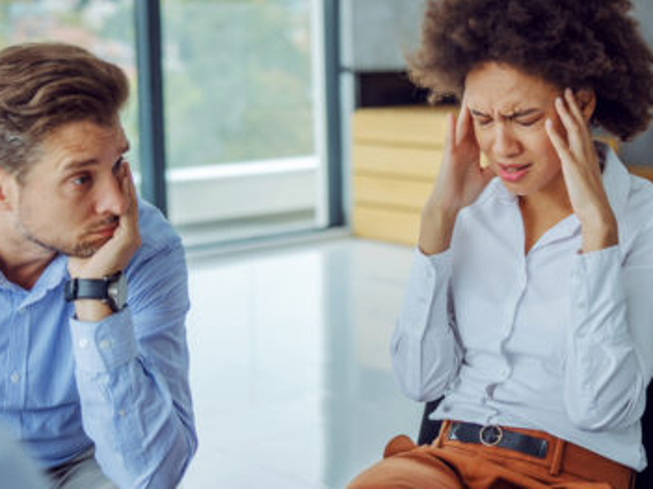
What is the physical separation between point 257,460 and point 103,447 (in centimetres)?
188

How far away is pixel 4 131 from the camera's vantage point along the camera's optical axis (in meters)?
1.89

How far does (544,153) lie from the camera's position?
2091mm

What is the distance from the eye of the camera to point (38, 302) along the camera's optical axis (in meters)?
1.96

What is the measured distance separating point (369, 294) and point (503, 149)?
3903mm

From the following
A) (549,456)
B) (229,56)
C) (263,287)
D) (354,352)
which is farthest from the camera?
(229,56)

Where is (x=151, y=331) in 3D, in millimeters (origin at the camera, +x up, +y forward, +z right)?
(-152, 1997, -305)

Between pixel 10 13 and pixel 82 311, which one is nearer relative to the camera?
pixel 82 311

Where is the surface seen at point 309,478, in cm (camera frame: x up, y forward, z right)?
(-73, 358, -5)

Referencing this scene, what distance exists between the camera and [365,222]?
7661mm

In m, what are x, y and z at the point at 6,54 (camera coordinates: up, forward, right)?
(0.33, 1.97, -0.56)

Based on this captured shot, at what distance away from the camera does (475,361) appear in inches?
79.9

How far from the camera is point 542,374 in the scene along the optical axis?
1.94 m

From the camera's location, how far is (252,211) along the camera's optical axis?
8190mm

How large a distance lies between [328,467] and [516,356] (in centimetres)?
178

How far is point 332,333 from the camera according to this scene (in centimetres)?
523

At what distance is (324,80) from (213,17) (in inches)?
36.0

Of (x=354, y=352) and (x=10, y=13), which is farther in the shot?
(x=10, y=13)

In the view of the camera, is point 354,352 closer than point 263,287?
Yes

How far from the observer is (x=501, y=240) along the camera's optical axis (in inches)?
82.3

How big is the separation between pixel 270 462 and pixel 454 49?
1858 mm

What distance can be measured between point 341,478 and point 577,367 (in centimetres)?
186

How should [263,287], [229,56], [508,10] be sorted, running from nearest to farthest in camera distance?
1. [508,10]
2. [263,287]
3. [229,56]
